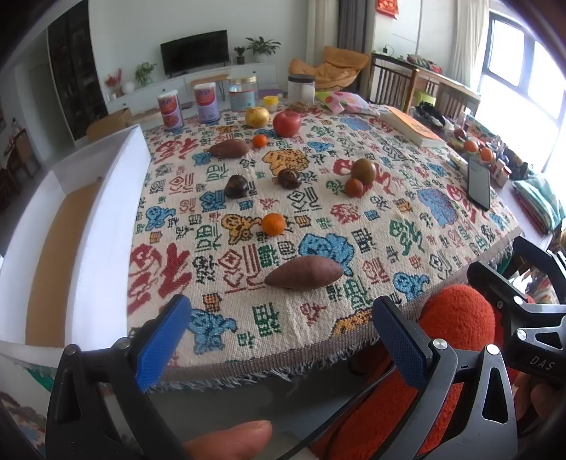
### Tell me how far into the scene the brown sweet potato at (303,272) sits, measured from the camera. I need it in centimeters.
23.0 cm

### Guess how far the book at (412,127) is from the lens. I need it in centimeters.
50.9 cm

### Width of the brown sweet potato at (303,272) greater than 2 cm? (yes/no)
yes

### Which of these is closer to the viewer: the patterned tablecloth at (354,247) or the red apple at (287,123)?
the patterned tablecloth

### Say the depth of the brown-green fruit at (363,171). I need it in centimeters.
35.3 cm

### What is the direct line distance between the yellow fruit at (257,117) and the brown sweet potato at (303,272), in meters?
0.435 m

